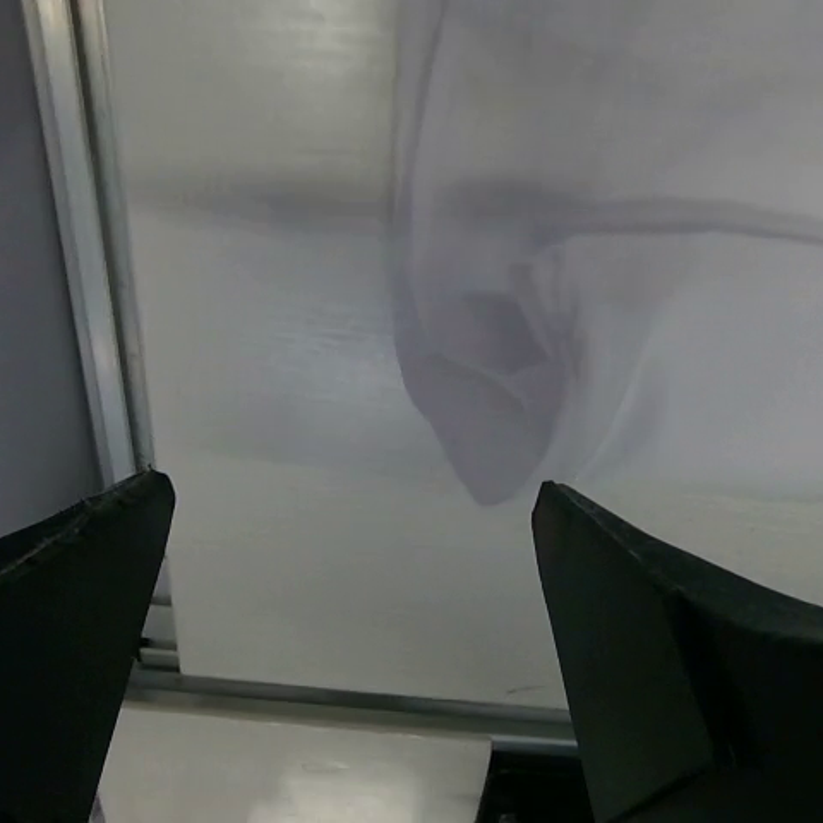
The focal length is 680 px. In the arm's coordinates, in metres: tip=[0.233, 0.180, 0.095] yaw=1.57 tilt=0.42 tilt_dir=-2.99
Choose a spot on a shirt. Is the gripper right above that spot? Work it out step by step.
Shirt: at (684, 307)
Where the gripper would land: (377, 353)
Gap right in the picture ≈ 0.095 m
Gap up in the picture ≈ 0.021 m
Picture right, in the arm's axes = (cos(yaw), sin(yaw)) = (cos(1.57), sin(1.57)) = (0.001, 1.000)
Picture up, in the arm's axes = (-sin(yaw), cos(yaw)) = (-1.000, 0.001)
Move = gap right * picture right + gap up * picture up = 0.095 * (0.001, 1.000) + 0.021 * (-1.000, 0.001) = (-0.021, 0.095) m
Target = tip + move = (0.233, 0.180) + (-0.021, 0.095) = (0.212, 0.275) m
Distance to move = sqrt((-0.021)^2 + 0.095^2) = 0.097 m
Lined up (within 0.02 m)? 0.097 >= 0.02, so no
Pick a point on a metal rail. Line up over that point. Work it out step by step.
Metal rail: at (88, 259)
Where the gripper would land: (377, 353)
Gap right in the picture ≈ -0.094 m
Gap up in the picture ≈ 0.030 m
Picture right, in the arm's axes = (cos(yaw), sin(yaw)) = (cos(1.57), sin(1.57)) = (0.001, 1.000)
Picture up, in the arm's axes = (-sin(yaw), cos(yaw)) = (-1.000, 0.001)
Move = gap right * picture right + gap up * picture up = -0.094 * (0.001, 1.000) + 0.030 * (-1.000, 0.001) = (-0.030, -0.094) m
Target = tip + move = (0.233, 0.180) + (-0.030, -0.094) = (0.203, 0.086) m
Distance to move = sqrt((-0.030)^2 + (-0.094)^2) = 0.099 m
Lined up before moving (within 0.02 m)? 0.099 >= 0.02, so no
